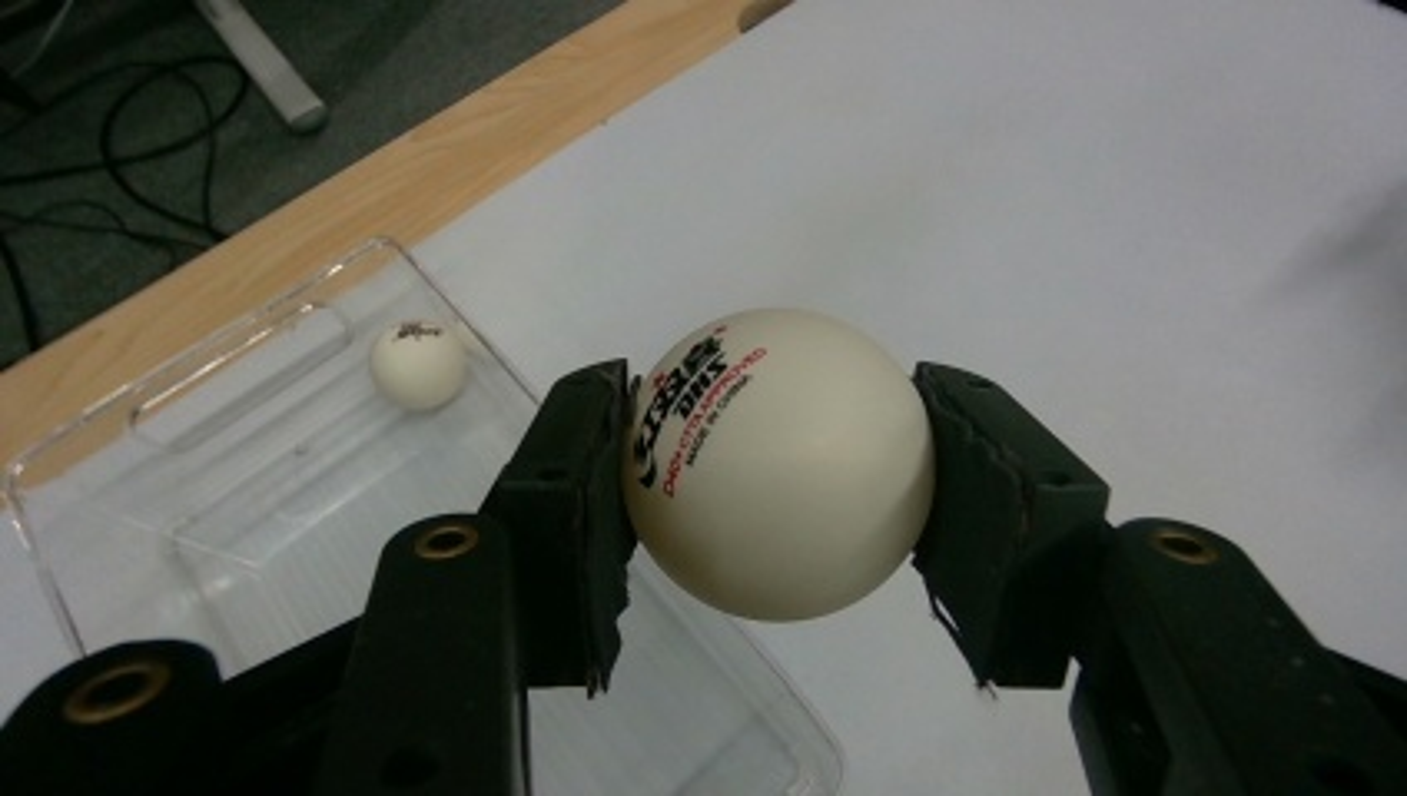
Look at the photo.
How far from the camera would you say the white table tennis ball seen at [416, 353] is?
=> The camera is 0.299m from the white table tennis ball seen at [416, 353].
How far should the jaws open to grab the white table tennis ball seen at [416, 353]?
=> Close to 0.037m.
